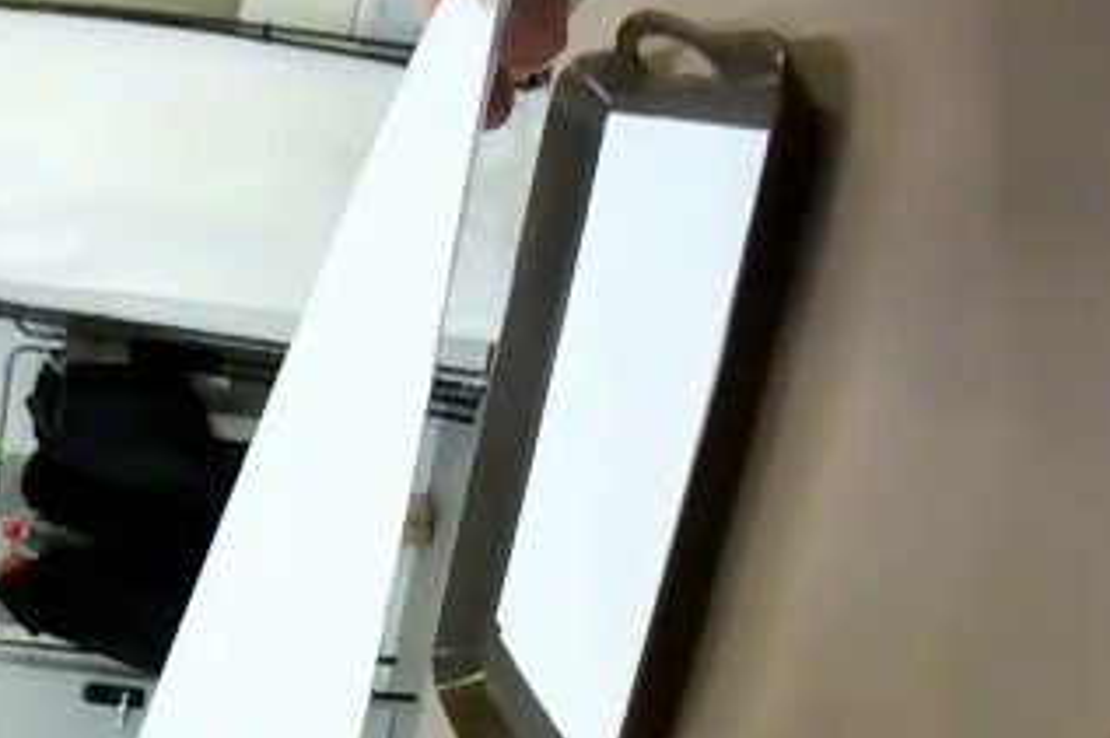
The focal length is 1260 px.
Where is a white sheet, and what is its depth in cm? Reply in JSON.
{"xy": [677, 180], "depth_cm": 56.1}
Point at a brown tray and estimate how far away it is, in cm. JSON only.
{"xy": [488, 676], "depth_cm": 74.1}
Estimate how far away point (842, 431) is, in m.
0.416
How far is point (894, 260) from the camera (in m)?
0.395
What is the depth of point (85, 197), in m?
3.866
